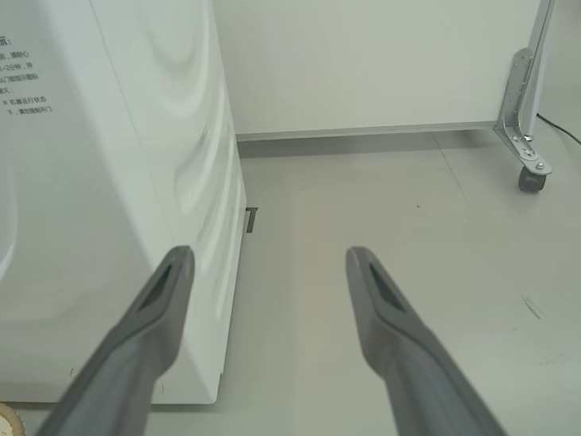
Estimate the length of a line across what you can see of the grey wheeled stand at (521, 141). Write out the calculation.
Real span ≈ 26.8 cm
Endpoints: (510, 70), (530, 191)
Span in pixels = √((530 - 510)² + (191 - 70)²) = 123 px
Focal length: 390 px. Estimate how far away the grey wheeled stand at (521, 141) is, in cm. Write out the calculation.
Depth = focal length × real span / span in pixels = 390 × 26.8 / 123 = 85.0 cm
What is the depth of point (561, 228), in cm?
71.5
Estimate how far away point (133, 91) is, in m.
0.31
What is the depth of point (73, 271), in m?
0.34
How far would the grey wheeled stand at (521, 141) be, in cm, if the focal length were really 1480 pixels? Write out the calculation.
Depth = focal length × real span / span in pixels = 1480 × 26.8 / 123 = 322.5 cm
